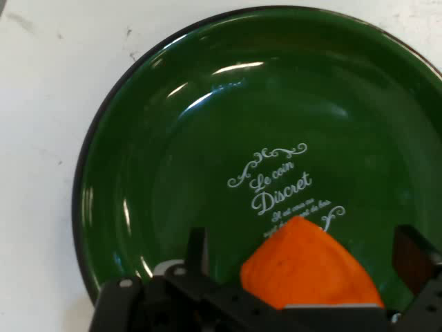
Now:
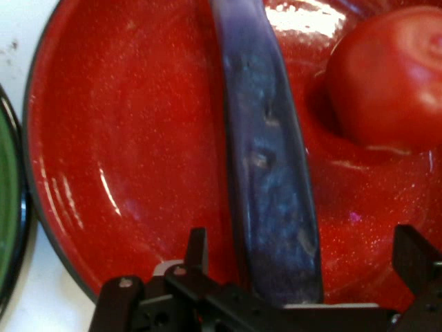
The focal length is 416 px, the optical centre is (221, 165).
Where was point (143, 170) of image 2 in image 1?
out of view
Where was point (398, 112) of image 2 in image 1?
out of view
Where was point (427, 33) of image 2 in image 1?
out of view
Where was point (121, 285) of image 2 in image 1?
on the gripper
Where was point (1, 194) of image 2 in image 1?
out of view
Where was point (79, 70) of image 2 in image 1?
out of view
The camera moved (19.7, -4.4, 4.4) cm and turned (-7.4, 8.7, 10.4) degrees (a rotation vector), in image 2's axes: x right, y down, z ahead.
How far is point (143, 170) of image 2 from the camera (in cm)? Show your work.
Same point in image 1: out of view, so can't triangulate
Depth by eye: about 22.5 cm
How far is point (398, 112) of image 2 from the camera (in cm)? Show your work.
Same point in image 1: out of view, so can't triangulate
Depth by eye: about 19.4 cm
